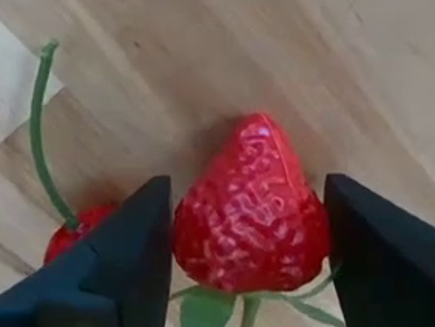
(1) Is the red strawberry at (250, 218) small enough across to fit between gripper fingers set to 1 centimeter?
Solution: No.
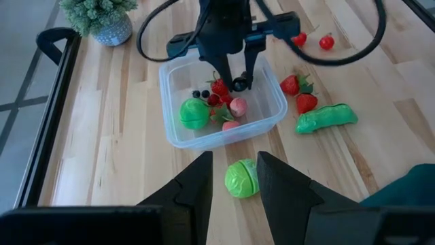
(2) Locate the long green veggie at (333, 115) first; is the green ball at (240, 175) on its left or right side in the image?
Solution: left
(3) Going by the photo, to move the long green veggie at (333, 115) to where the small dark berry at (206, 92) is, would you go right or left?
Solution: left
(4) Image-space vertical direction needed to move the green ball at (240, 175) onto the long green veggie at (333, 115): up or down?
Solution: up
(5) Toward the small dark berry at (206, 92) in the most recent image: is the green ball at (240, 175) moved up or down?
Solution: up
